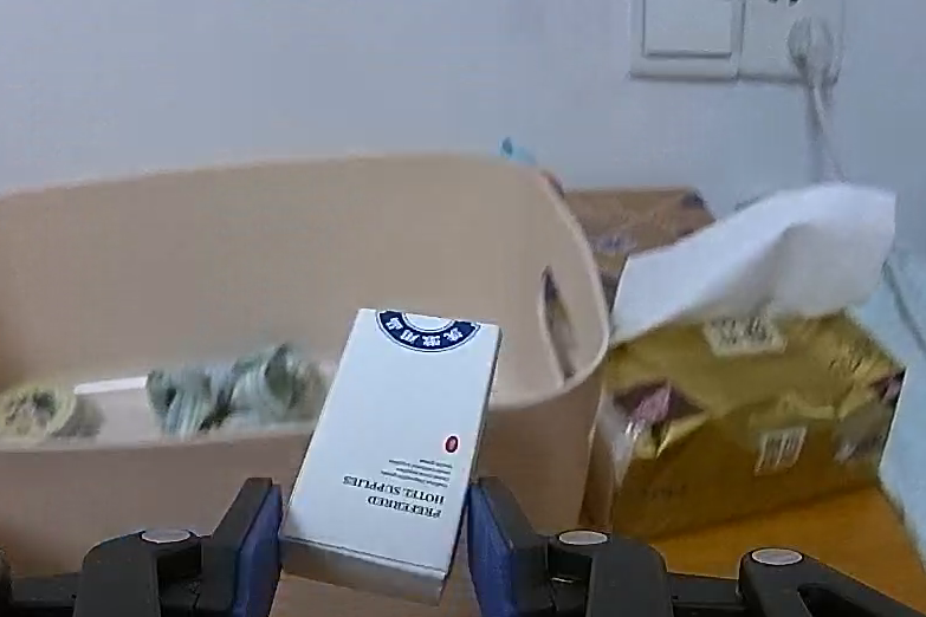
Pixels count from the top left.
Which way the tissue pack @ 752,401 moves to reach the white box @ 397,448, left or right in the image: left.
the tissue pack @ 752,401 is the destination; in depth from the camera, the white box @ 397,448 goes farther
